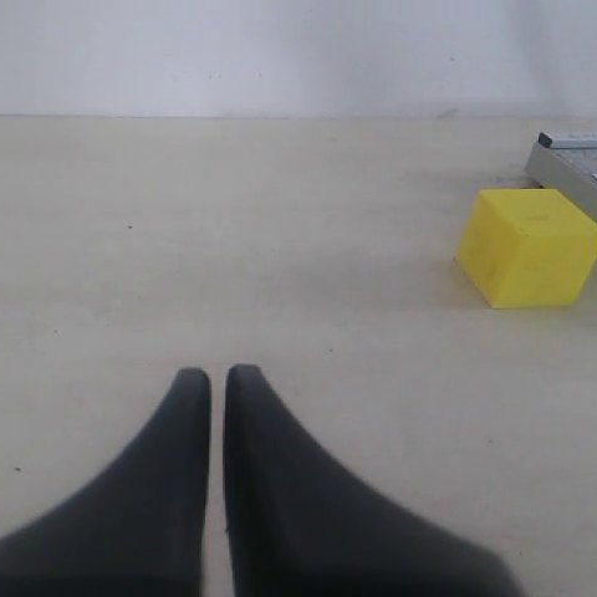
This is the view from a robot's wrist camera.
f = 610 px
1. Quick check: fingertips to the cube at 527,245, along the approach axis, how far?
Close to 27.2 cm.
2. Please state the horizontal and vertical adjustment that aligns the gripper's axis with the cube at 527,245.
Go 19.4 cm to the right and 5.1 cm down.
